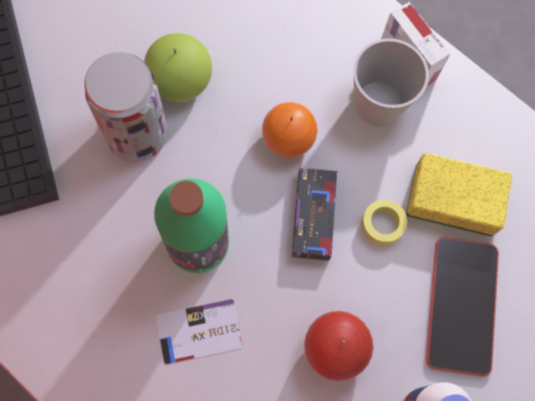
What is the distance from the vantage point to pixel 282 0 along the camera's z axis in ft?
3.120

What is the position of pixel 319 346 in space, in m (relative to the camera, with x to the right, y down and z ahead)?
(0.052, 0.146, 0.774)

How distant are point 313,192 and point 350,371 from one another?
0.660 ft

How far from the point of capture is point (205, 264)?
815mm

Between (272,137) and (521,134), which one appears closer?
(272,137)

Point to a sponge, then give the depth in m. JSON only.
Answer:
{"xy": [459, 195], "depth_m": 0.846}

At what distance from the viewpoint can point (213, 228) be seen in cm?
72.9

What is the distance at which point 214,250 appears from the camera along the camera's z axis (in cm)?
77.7

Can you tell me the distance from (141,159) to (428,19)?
98.8 centimetres

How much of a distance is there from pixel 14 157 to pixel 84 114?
95mm

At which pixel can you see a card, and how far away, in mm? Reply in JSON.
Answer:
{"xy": [199, 331], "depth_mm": 833}

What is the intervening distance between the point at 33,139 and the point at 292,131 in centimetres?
29.4

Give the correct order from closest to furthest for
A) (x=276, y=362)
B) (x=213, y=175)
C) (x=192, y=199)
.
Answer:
(x=192, y=199)
(x=276, y=362)
(x=213, y=175)

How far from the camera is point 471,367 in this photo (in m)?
0.824

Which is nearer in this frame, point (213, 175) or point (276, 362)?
point (276, 362)

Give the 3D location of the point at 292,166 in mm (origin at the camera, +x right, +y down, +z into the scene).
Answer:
(29, -39, 890)

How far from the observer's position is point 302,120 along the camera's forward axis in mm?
846

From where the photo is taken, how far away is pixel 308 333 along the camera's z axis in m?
0.794

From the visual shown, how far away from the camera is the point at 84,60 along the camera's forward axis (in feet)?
3.020
